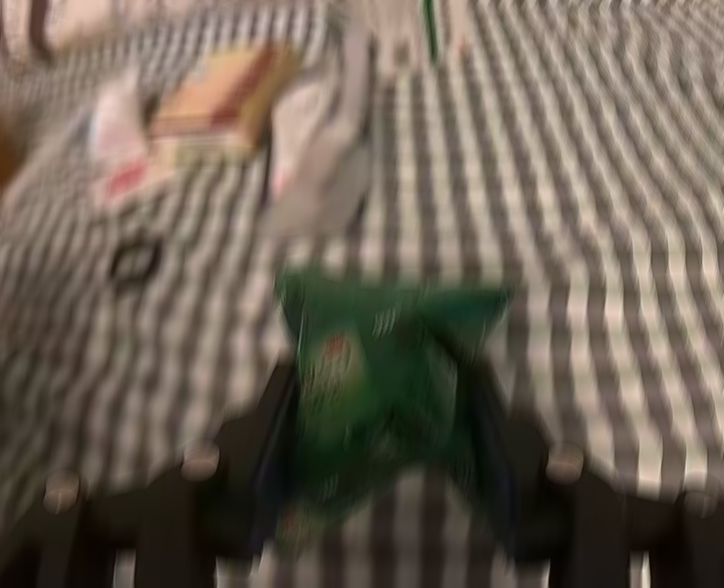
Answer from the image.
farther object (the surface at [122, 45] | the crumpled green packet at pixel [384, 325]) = surface at [122, 45]
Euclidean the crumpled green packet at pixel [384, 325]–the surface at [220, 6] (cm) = 43
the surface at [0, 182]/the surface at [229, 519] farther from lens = surface at [0, 182]
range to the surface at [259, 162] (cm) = 28
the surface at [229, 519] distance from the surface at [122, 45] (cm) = 50
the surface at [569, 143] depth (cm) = 25
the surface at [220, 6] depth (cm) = 39
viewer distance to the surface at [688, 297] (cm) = 18
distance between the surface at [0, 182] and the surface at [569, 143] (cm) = 44
